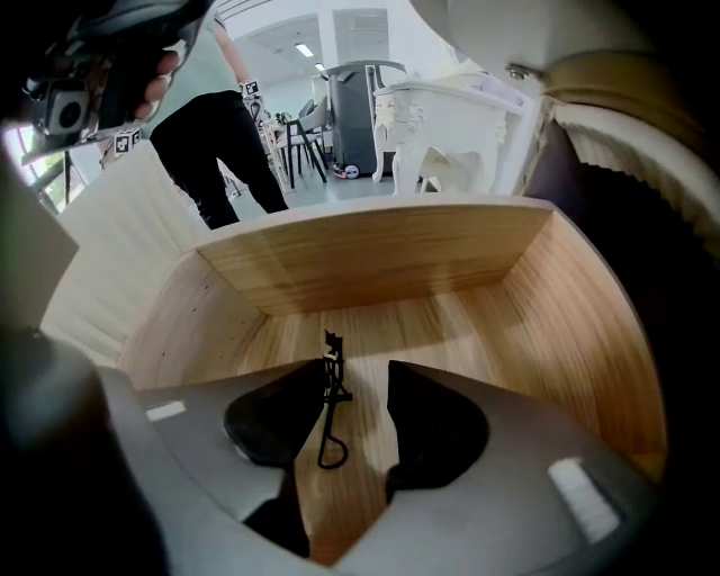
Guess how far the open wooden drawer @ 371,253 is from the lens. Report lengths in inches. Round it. 5
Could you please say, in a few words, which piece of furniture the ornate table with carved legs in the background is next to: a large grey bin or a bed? A large grey bin
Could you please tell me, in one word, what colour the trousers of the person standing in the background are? Black
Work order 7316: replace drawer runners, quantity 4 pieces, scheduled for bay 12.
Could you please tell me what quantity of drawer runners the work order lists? 4 pieces
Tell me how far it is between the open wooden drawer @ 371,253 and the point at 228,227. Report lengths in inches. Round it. 4
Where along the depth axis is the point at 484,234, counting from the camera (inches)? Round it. 4
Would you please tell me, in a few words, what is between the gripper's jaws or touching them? A thin black metal tool with a looped handle
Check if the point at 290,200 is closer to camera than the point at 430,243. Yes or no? no
